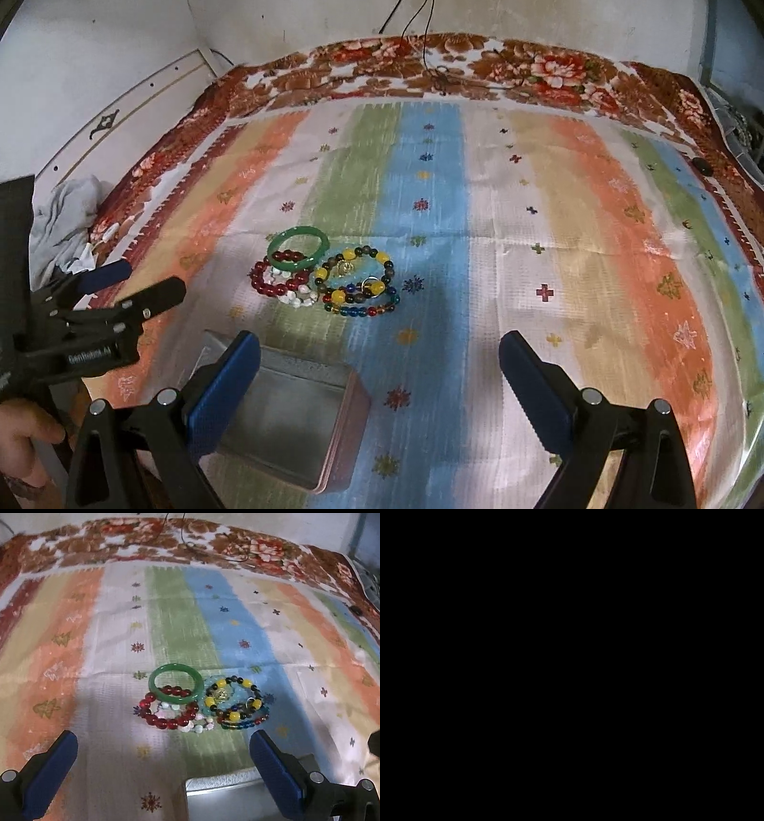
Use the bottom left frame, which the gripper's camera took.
Please report the distance between the lens and the striped pastel cloth seen at (98, 653). Report lengths in cm.
31.3
Which sits further from the lens, the open rectangular silver metal tin seen at (229, 818) or the surface at (205, 627)?
surface at (205, 627)
Give the depth of the surface at (322, 614) relative to the camera. Report lengths in cm.
57.6
